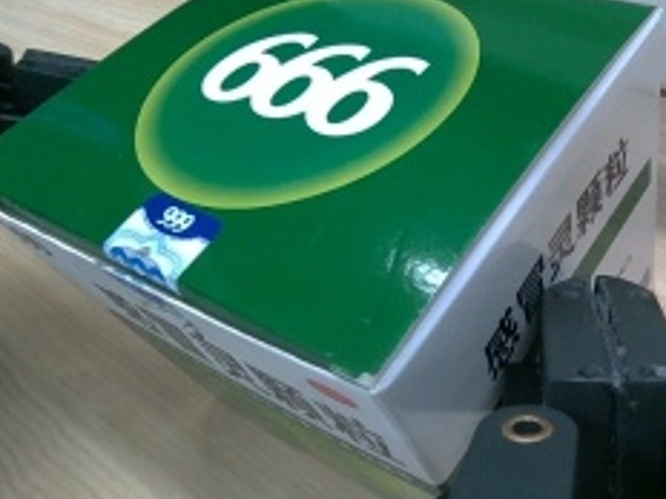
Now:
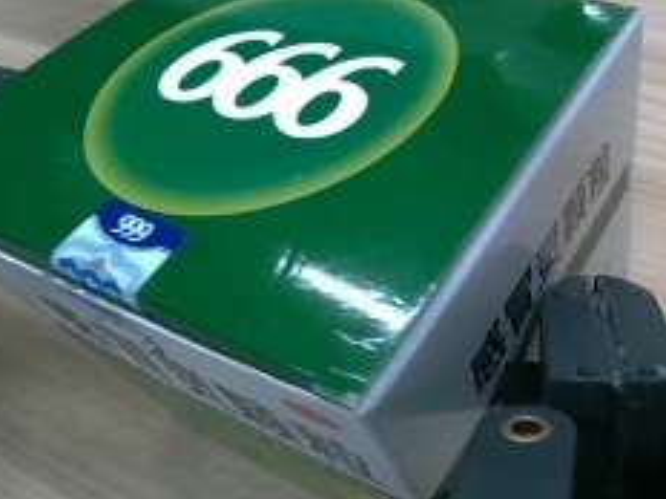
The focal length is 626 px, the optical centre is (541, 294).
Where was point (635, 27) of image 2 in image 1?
moved
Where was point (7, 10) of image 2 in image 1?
hidden
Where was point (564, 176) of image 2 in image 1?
moved
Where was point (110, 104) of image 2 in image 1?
moved
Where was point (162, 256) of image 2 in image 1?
moved
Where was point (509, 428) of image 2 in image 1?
on the gripper
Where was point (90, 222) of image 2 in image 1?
moved
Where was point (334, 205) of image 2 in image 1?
moved
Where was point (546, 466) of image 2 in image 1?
on the gripper
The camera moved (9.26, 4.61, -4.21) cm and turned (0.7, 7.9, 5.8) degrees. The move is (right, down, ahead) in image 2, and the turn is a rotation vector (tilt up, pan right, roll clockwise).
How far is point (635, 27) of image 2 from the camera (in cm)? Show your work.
In image 1: it moved, so can't triangulate
Depth ≈ 8.1 cm
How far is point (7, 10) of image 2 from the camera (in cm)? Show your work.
In image 1: hidden, so can't triangulate
Depth ≈ 27.7 cm
